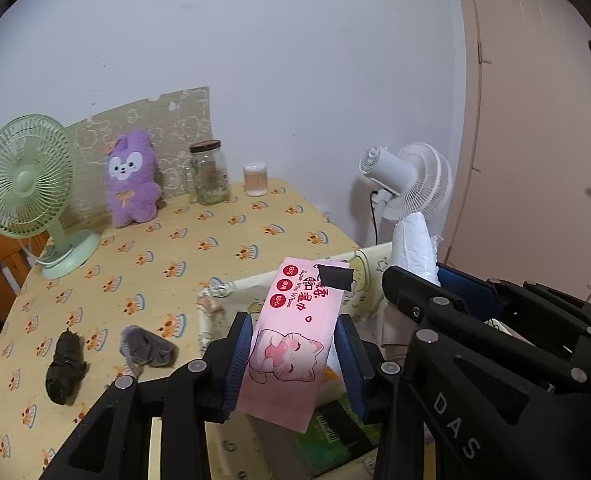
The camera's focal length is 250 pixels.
- How far does the camera sit from pixel (437, 177)?
Options: 110.3 centimetres | 206.3 centimetres | 58.9 centimetres
- 58.9 centimetres
- Could you estimate how far pixel (260, 63) is from the camera?
Options: 24.9 centimetres | 11.6 centimetres | 53.4 centimetres | 114.3 centimetres
- 53.4 centimetres
- I want to know how far pixel (278, 53) is from the camera.
Options: 109.1 centimetres | 26.3 centimetres | 53.6 centimetres | 12.9 centimetres
- 53.6 centimetres
- how far away is pixel (359, 92) from the camera in this shot
Options: 68.0 centimetres | 43.0 centimetres
- 68.0 centimetres
- What's the depth of pixel (256, 397) in this frame?
Options: 5.4 centimetres | 9.7 centimetres
- 9.7 centimetres
- In three-dimensional space, how far apart are pixel (260, 63) and pixel (256, 397)?
Options: 34.2 centimetres | 141.0 centimetres | 69.5 centimetres
- 69.5 centimetres
- Could you estimate how far pixel (203, 415) is from the camera?
Options: 9.5 centimetres | 6.0 centimetres
- 6.0 centimetres
- What depth would a depth sensor at the camera report for pixel (98, 275)?
Options: 70.7 centimetres | 34.1 centimetres | 146.6 centimetres | 303.8 centimetres
- 34.1 centimetres
